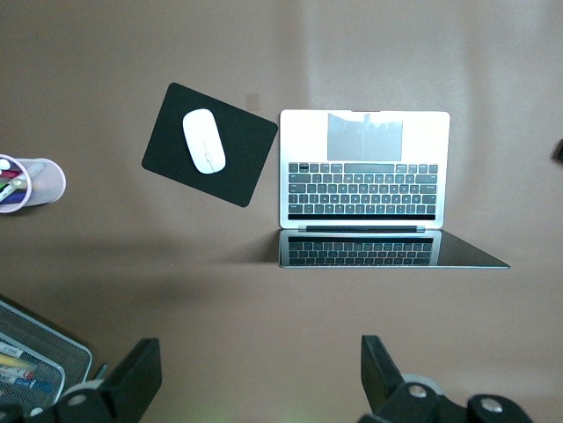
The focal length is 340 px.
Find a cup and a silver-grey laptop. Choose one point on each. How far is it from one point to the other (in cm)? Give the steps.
Cup: pixel (41, 178), depth: about 57.5 cm
Silver-grey laptop: pixel (362, 174), depth: about 61.7 cm
Difference in the image plane: about 55.5 cm
Depth difference = 61.7 - 57.5 = 4.2 cm
Distance = sqrt(difference in the image plane^2 + depth difference^2) = sqrt(55.5^2 + 4.2^2) = 55.7 cm
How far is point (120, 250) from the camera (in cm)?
63.6
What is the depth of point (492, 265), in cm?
43.2
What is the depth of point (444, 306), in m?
0.66
